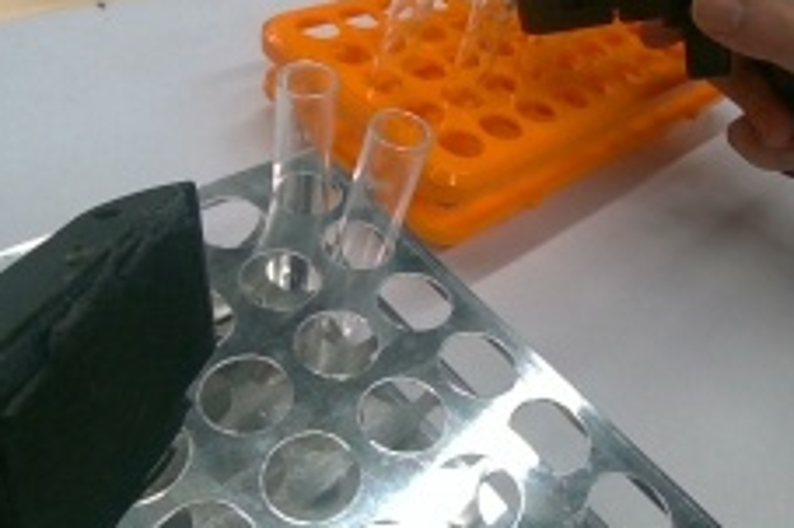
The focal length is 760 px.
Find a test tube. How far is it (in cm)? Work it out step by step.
Location: (400, 134)
Edge pixels: (356, 182), (409, 200)
Size in the image = √((409 − 356)² + (200 − 182)²) = 56 px
Real size ≈ 1.4 cm
Distance from the camera = focal length × real size / size in the image = 760 × 1.4 / 56 = 19.0 cm
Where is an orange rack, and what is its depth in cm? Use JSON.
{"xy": [575, 96], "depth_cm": 33.7}
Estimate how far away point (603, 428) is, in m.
0.174
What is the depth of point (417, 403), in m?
0.167
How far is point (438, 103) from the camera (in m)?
0.302
